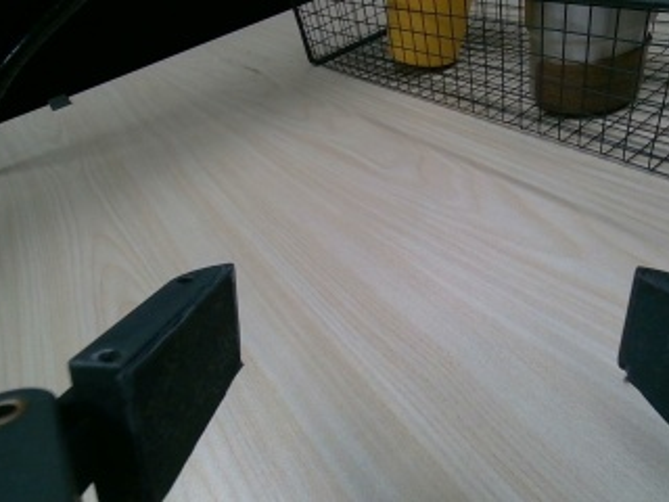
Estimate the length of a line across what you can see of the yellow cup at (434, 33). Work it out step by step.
Actual span: about 6.0 cm
Opposite edges: (389, 33), (465, 33)
Apparent span = 465 - 389 = 76 px
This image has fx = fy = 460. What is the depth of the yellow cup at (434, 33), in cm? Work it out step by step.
Distance from the camera = focal length * actual span / apparent span = 460 * 6.0 / 76 = 36.3 cm
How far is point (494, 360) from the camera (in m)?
0.166
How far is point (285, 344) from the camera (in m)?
0.192
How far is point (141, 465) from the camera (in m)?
0.061
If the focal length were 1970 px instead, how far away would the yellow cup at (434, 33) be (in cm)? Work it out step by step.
Distance from the camera = focal length * actual span / apparent span = 1970 * 6.0 / 76 = 155.5 cm
